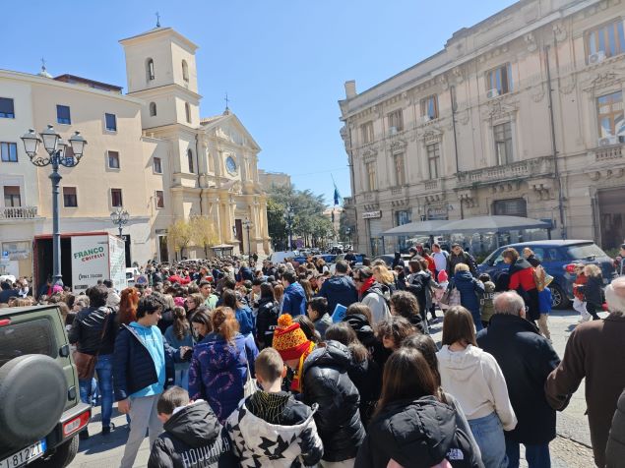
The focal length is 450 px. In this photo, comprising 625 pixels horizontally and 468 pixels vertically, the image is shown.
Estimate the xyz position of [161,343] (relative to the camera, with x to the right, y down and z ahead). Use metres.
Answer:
(-1.70, 1.24, 5.07)

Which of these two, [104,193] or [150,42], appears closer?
[104,193]

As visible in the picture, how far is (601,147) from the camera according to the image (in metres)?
20.4

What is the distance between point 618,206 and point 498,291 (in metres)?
16.5

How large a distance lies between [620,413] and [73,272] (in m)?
17.4

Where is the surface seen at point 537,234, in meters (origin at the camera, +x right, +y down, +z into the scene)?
(11.20, 0.02, 22.34)

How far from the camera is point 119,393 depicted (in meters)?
4.50

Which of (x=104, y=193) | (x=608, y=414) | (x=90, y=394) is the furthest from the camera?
(x=104, y=193)

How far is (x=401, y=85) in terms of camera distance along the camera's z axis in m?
31.6

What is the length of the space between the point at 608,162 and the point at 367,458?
2249 centimetres

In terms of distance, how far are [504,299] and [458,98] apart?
26.2m

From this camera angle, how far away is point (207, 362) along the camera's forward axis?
163 inches

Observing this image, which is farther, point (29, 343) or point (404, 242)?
point (404, 242)

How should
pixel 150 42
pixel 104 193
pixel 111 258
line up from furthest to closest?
pixel 150 42
pixel 104 193
pixel 111 258

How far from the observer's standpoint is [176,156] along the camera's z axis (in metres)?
45.2

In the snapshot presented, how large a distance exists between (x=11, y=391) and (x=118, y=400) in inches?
47.5

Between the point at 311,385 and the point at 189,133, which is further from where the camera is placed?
the point at 189,133

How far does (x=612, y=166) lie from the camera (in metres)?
20.0

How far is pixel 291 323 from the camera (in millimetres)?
4039

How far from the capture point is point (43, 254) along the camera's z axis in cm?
1866

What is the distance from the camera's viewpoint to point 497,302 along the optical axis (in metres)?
3.84

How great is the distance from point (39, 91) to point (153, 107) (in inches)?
534

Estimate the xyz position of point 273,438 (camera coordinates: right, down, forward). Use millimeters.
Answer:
(-249, 1292, 2846)
